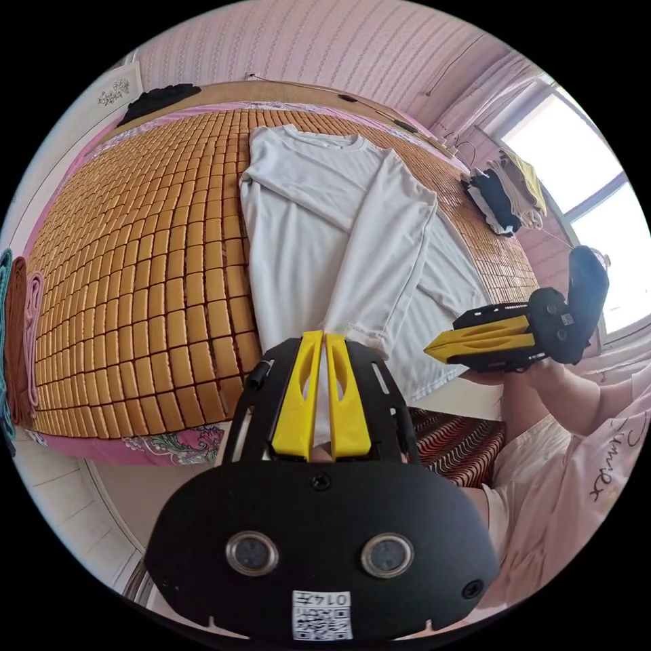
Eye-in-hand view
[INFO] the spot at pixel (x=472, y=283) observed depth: 35.2 centimeters.
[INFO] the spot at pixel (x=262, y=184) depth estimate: 24.3 centimeters.
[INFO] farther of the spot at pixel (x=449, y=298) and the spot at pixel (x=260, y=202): The spot at pixel (x=449, y=298).
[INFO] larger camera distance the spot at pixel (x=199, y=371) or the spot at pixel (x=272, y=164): The spot at pixel (x=272, y=164).
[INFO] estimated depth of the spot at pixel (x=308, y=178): 28.5 centimeters.
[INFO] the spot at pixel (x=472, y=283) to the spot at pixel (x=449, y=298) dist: 13.3 centimeters.
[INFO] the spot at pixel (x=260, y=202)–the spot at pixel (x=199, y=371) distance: 24.0 centimeters.
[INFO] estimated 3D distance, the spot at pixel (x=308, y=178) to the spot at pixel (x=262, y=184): 9.3 centimeters.
